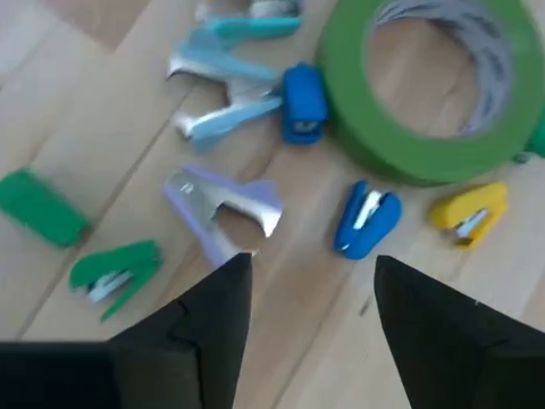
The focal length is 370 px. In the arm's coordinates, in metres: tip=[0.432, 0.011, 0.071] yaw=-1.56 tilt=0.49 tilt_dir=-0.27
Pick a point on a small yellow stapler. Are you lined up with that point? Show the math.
Small yellow stapler: pixel (469, 213)
Where the gripper would land: (277, 260)
Error right in the image: about 0.096 m
Error up in the image: about 0.025 m
Image right, in the arm's axes = (cos(yaw), sin(yaw)) = (cos(-1.56), sin(-1.56)) = (0.011, -1.000)
Image up, in the arm's axes = (-sin(yaw), cos(yaw)) = (1.000, 0.011)
Move = error right * image right + error up * image up = 0.096 * (0.011, -1.000) + 0.025 * (1.000, 0.011) = (0.026, -0.096) m
New position = tip + move = (0.432, 0.011) + (0.026, -0.096) = (0.458, -0.085) m
Distance to move = sqrt(0.026^2 + (-0.096)^2) = 0.099 m
Lined up (within 0.02 m)? 0.099 >= 0.02, so no
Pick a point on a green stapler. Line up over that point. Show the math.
Green stapler: pixel (117, 273)
Where the gripper would land: (277, 260)
Error right in the image: about -0.074 m
Error up in the image: about -0.006 m
Image right, in the arm's axes = (cos(yaw), sin(yaw)) = (cos(-1.56), sin(-1.56)) = (0.011, -1.000)
Image up, in the arm's axes = (-sin(yaw), cos(yaw)) = (1.000, 0.011)
Move = error right * image right + error up * image up = -0.074 * (0.011, -1.000) + (-0.006) * (1.000, 0.011) = (-0.007, 0.074) m
New position = tip + move = (0.432, 0.011) + (-0.007, 0.074) = (0.425, 0.085) m
Distance to move = sqrt((-0.007)^2 + 0.074^2) = 0.074 m
Lined up before the move (within 0.02 m)? 0.074 >= 0.02, so no
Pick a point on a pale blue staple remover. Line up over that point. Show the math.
Pale blue staple remover: pixel (232, 96)
Where the gripper would land: (277, 260)
Error right in the image: about -0.025 m
Error up in the image: about 0.078 m
Image right, in the arm's axes = (cos(yaw), sin(yaw)) = (cos(-1.56), sin(-1.56)) = (0.011, -1.000)
Image up, in the arm's axes = (-sin(yaw), cos(yaw)) = (1.000, 0.011)
Move = error right * image right + error up * image up = -0.025 * (0.011, -1.000) + 0.078 * (1.000, 0.011) = (0.078, 0.026) m
New position = tip + move = (0.432, 0.011) + (0.078, 0.026) = (0.510, 0.037) m
Distance to move = sqrt(0.078^2 + 0.026^2) = 0.082 m
Lined up before the move (within 0.02 m)? 0.082 >= 0.02, so no
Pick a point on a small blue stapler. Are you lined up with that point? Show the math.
Small blue stapler: pixel (367, 216)
Where the gripper would land: (277, 260)
Error right in the image: about 0.043 m
Error up in the image: about 0.022 m
Image right, in the arm's axes = (cos(yaw), sin(yaw)) = (cos(-1.56), sin(-1.56)) = (0.011, -1.000)
Image up, in the arm's axes = (-sin(yaw), cos(yaw)) = (1.000, 0.011)
Move = error right * image right + error up * image up = 0.043 * (0.011, -1.000) + 0.022 * (1.000, 0.011) = (0.022, -0.043) m
New position = tip + move = (0.432, 0.011) + (0.022, -0.043) = (0.454, -0.032) m
Distance to move = sqrt(0.022^2 + (-0.043)^2) = 0.048 m
Lined up (within 0.02 m)? 0.048 >= 0.02, so no
